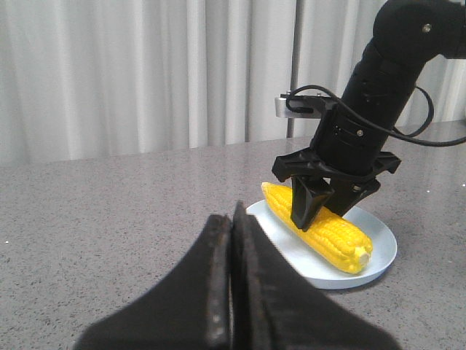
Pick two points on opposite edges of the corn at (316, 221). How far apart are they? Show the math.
Real span: about 4.6 cm
Opposite edges: (302, 238), (327, 209)
Apparent span = sqrt((327 - 302)^2 + (238 - 209)^2) = 38 px
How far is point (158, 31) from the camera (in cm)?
70.4
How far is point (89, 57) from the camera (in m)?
0.67
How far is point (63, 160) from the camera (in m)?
0.71
